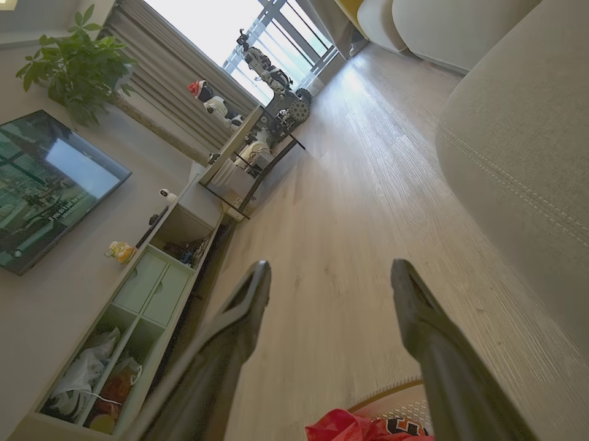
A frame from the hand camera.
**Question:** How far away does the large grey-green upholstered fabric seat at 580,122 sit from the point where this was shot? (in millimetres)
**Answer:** 197

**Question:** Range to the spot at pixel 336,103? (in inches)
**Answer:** 93.5

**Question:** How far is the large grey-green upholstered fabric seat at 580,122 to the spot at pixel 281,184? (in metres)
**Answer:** 2.074

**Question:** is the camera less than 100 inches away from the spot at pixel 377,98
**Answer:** yep

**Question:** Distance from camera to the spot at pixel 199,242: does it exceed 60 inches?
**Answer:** yep

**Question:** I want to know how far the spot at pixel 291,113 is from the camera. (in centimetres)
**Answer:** 302.2

